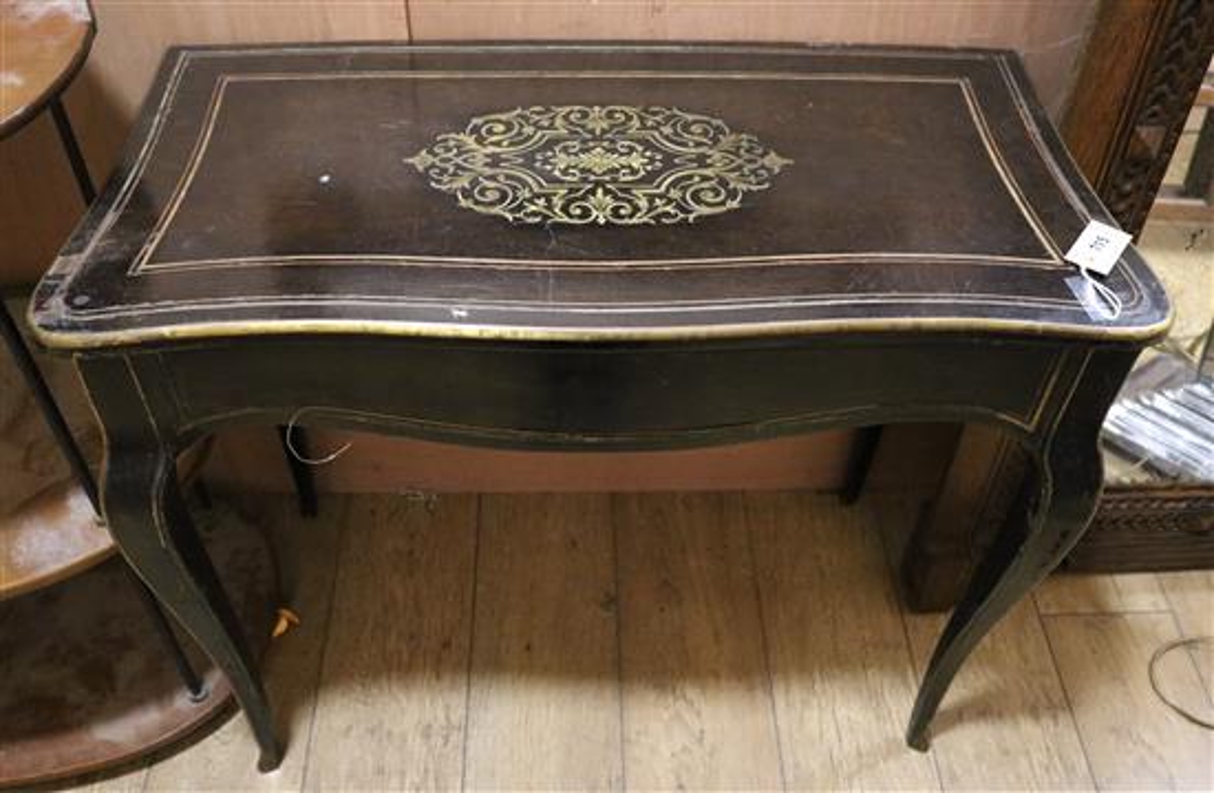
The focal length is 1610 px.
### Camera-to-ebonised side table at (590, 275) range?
4.1 feet.

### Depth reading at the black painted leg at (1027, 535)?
4.8 feet.

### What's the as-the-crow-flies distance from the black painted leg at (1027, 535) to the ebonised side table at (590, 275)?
1.6 feet.

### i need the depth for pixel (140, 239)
4.2 feet.

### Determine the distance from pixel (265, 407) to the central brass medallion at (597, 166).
1.1 feet.

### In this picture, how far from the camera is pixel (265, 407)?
4.3 feet.

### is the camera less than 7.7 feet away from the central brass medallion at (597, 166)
Yes.

